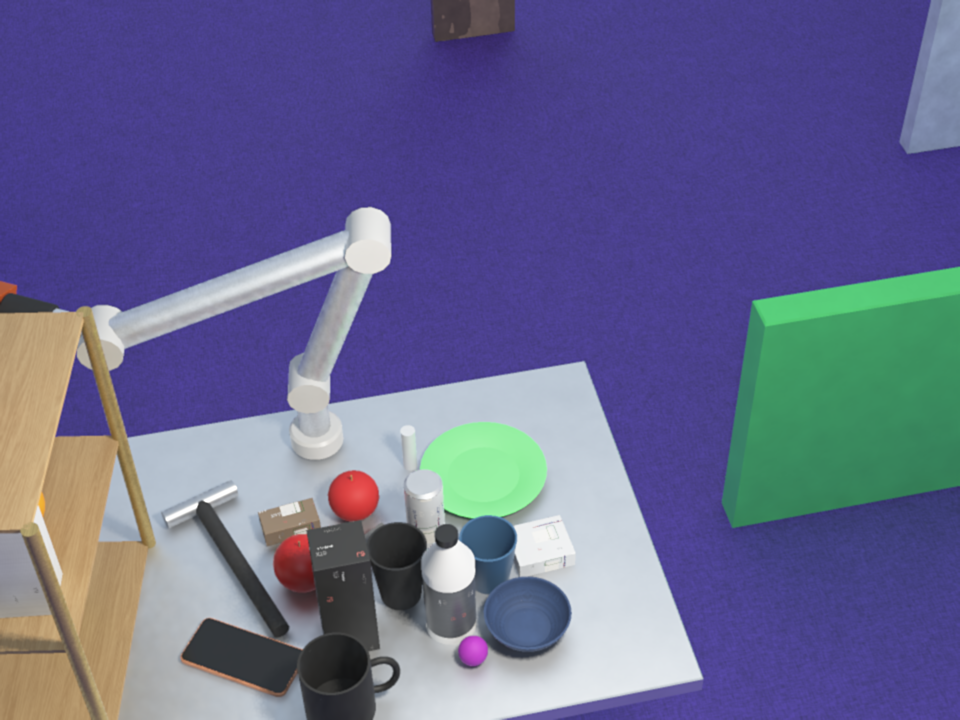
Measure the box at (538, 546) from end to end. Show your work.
Physical span ≈ 7.7 cm
Opposite edges: (515, 552), (569, 539)
Apparent span = √((569 − 515)² + (552 − 539)²) = 56 px
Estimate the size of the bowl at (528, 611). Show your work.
Physical span ≈ 10.8 cm
Opposite edges: (499, 641), (555, 585)
Apparent span = √((555 − 499)² + (641 − 585)²) = 79 px
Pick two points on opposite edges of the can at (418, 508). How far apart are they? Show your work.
Physical span ≈ 5.0 cm
Opposite edges: (406, 510), (443, 507)
Apparent span = √((443 − 406)² + (510 − 507)²) = 37 px
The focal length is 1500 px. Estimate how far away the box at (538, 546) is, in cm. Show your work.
Distance from the camera = focal length × physical span ÷ apparent span = 1500 × 7.7 ÷ 56 = 206.2 cm
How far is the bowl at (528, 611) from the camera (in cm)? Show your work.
Distance from the camera = focal length × physical span ÷ apparent span = 1500 × 10.8 ÷ 79 = 205.1 cm
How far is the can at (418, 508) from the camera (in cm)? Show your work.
Distance from the camera = focal length × physical span ÷ apparent span = 1500 × 5.0 ÷ 37 = 202.7 cm
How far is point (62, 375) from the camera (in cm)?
174.5
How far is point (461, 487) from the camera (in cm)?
220.1
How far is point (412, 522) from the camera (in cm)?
206.9
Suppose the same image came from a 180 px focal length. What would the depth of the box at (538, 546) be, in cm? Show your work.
Distance from the camera = focal length × physical span ÷ apparent span = 180 × 7.7 ÷ 56 = 24.8 cm
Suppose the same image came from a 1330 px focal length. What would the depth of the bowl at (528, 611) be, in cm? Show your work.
Distance from the camera = focal length × physical span ÷ apparent span = 1330 × 10.8 ÷ 79 = 181.8 cm
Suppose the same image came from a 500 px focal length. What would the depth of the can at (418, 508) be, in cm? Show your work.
Distance from the camera = focal length × physical span ÷ apparent span = 500 × 5.0 ÷ 37 = 67.6 cm
